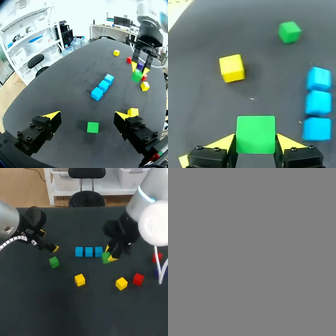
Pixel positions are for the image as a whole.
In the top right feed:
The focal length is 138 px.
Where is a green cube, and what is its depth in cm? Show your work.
Position in the image: (256, 133)
Edges: (235, 134), (275, 134)
Span in the image = 275 - 235 = 40 px
Actual span ≈ 3.0 cm
Depth = focal length × actual span / span in the image = 138 × 3.0 / 40 = 10.3 cm
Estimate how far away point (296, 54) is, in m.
0.25
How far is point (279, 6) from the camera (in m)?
0.32
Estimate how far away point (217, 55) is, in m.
0.24
